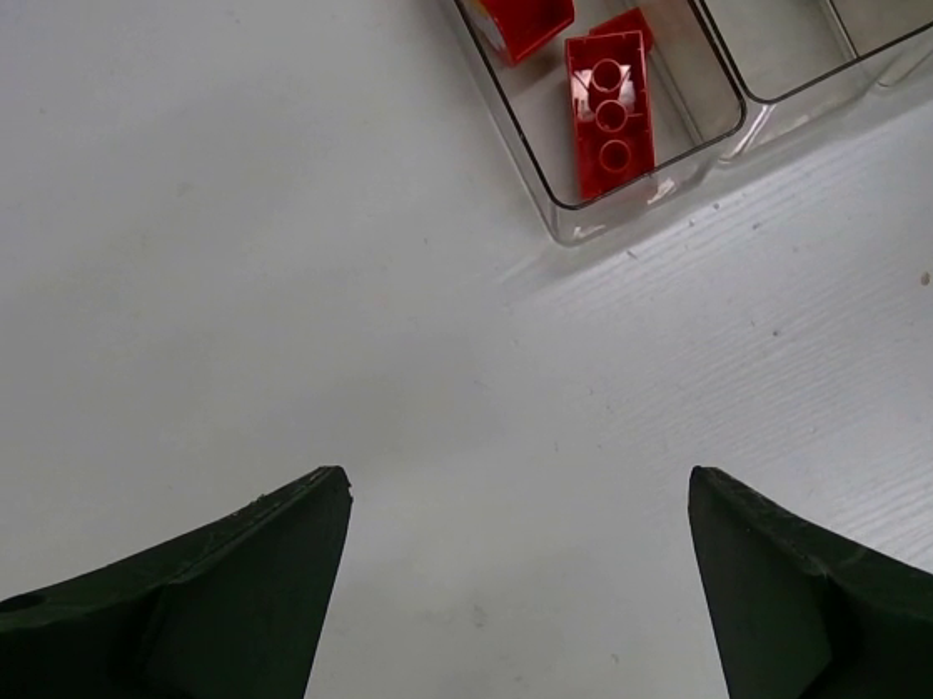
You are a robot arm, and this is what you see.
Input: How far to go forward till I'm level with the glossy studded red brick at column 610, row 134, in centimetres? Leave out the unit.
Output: 17.5
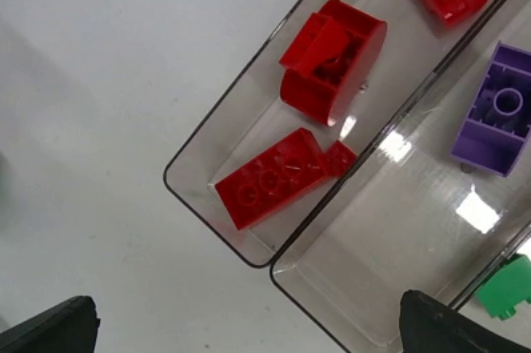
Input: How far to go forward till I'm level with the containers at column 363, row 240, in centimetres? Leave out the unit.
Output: 11.9
